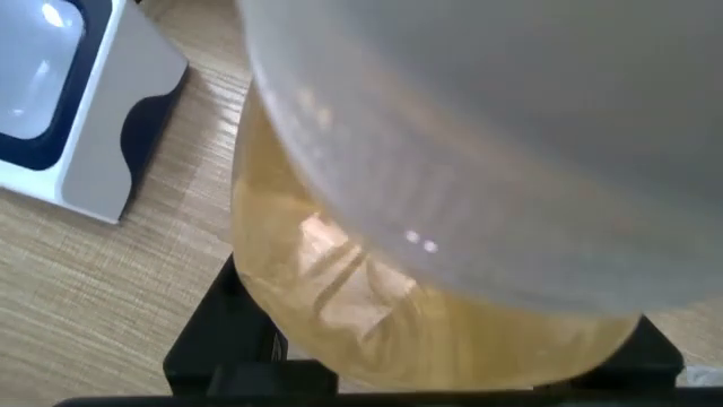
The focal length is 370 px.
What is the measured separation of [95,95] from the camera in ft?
0.54

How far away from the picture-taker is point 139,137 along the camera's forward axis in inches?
7.69

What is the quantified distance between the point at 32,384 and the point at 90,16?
19.4 centimetres

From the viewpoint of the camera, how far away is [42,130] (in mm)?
165

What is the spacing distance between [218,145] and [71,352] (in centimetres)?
14.1

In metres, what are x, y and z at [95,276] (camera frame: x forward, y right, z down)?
(0.211, -0.152, 0.043)

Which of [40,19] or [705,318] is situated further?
[705,318]

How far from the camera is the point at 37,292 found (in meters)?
0.21

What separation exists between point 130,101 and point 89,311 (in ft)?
0.40

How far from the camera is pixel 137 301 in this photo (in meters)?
0.21

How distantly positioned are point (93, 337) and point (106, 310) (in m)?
0.02

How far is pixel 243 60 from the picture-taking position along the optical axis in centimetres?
24.0

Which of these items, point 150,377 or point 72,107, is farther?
point 150,377

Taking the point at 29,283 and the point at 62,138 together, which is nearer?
the point at 62,138

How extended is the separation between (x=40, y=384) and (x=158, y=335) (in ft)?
0.22

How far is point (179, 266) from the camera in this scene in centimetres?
21.3

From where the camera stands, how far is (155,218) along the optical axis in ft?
0.71

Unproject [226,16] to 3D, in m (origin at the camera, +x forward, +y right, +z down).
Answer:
(0.246, -0.089, -0.124)

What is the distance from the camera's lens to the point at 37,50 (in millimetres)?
172

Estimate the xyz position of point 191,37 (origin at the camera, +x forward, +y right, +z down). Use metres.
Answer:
(0.242, -0.111, -0.108)

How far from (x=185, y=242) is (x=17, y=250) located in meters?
0.10
